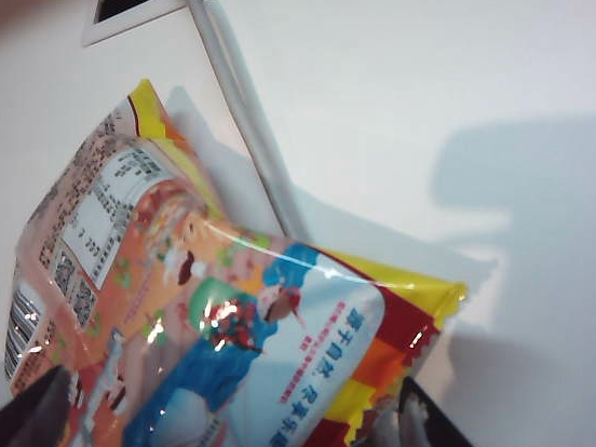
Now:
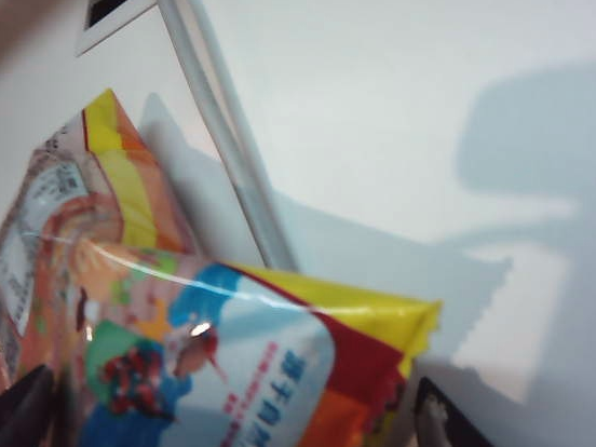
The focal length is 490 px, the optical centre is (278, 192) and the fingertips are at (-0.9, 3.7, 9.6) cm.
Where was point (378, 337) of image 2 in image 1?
[417, 304]
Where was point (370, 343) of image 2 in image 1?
[412, 308]
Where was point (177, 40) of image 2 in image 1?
[212, 47]
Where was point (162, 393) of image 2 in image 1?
[254, 333]
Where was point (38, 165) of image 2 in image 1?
[107, 146]
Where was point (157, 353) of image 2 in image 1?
[252, 304]
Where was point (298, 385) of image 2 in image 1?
[357, 333]
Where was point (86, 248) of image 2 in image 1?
[196, 222]
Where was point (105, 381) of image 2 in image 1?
[208, 322]
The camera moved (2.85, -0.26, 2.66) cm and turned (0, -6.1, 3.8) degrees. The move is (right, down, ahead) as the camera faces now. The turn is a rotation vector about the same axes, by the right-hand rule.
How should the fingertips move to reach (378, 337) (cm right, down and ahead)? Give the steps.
In image 1: (417, 304)
Lens distortion: small
With the camera's turn undone = (417, 304) rotated by (0, 6.1, -3.8) degrees = (483, 297)
Disparity in x = 483 - 378 = 105 px
Pixels from centre = 483 - 278 = 205 px
Depth = (focal length * move right - pixels from centre * move ahead) / disparity = (490 * 2.85 - 205 * 2.66) / 105 = (1396.5 - 545.3) / 105 = 851.2 / 105 = 8.1 cm
Right of the camera = (x - centre x) * depth / focal length = (378 - 278) * 8.1 / 490 = 1.7 cm
Down from the camera = (y - centre y) * depth / focal length = (337 - 192) * 8.1 / 490 = 2.4 cm
From the fingertips = (right, down, depth) - fingertips = (1.7, 2.4, 8.1) - (-0.9, 3.7, 9.6) = (2.6, -1.3, -1.5) cm
Would closing now pinch that exact spot? no
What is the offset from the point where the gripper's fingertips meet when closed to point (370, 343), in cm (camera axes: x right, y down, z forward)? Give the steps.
In image 1: (412, 308)
Lens distortion: small
With the camera's turn undone = (412, 308) rotated by (0, 6.1, -3.8) degrees = (478, 301)
Disparity in x = 478 - 370 = 108 px
Pixels from centre = 478 - 278 = 200 px
Depth = (focal length * move right - pixels from centre * move ahead) / disparity = (490 * 2.85 - 200 * 2.66) / 108 = (1396.5 - 532) / 108 = 864.5 / 108 = 8.0 cm
Right of the camera = (x - centre x) * depth / focal length = (370 - 278) * 8.0 / 490 = 1.5 cm
Down from the camera = (y - centre y) * depth / focal length = (343 - 192) * 8.0 / 490 = 2.5 cm
From the fingertips = (right, down, depth) - fingertips = (1.5, 2.5, 8.0) - (-0.9, 3.7, 9.6) = (2.4, -1.2, -1.6) cm
Would closing now pinch that exact spot? no
